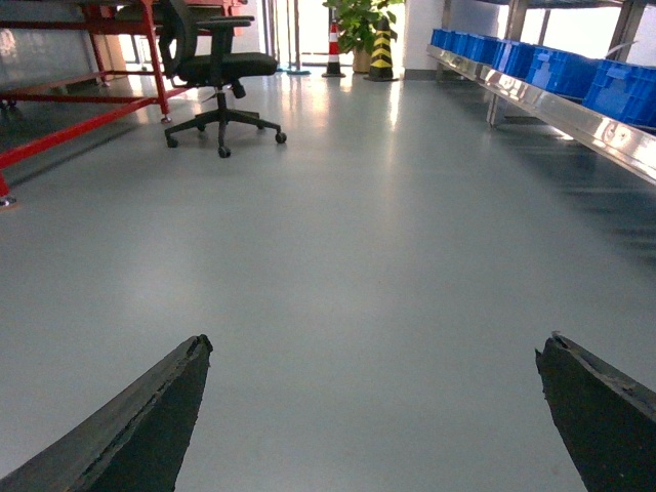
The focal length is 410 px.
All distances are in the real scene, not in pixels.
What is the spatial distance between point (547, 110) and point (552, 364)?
1.784 metres

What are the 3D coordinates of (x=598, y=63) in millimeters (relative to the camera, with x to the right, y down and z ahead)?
(976, -715, 1518)

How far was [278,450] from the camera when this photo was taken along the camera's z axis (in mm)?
706

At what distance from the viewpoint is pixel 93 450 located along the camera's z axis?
0.066 metres

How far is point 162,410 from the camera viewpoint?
0.263 ft

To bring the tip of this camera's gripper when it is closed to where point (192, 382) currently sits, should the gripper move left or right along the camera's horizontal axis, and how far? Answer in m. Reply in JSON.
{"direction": "left", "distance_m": 0.041}

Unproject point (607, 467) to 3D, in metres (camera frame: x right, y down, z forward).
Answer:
(0.052, 0.041, 0.078)

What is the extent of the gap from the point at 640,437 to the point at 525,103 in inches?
79.20

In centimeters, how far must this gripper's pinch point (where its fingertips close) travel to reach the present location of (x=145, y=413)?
5.1

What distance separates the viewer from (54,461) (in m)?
0.065

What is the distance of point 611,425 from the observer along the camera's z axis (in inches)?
2.99

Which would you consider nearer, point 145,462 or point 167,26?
point 145,462

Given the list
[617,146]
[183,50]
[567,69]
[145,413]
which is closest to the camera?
[145,413]

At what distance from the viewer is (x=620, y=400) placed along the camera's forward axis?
0.074 metres

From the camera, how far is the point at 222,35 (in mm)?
1879

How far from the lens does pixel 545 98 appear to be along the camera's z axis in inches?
63.56

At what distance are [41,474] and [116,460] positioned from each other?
0.033ft

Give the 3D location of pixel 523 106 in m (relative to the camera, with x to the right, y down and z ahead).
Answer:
(0.831, -0.660, 1.808)

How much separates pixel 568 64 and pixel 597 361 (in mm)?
1855

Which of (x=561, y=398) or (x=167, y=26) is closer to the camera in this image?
(x=561, y=398)

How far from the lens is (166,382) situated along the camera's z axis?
0.082 meters

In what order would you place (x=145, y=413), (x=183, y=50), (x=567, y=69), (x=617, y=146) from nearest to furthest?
(x=145, y=413), (x=617, y=146), (x=567, y=69), (x=183, y=50)

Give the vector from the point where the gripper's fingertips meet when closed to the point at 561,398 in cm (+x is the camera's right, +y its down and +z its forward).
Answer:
(4.1, 0.9, -1.1)

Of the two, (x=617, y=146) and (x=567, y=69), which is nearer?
(x=617, y=146)

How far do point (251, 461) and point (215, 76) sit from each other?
179.4 centimetres

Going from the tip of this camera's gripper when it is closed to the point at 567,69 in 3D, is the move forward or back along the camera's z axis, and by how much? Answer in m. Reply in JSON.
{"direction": "forward", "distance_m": 1.466}

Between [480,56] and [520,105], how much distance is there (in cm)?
90.1
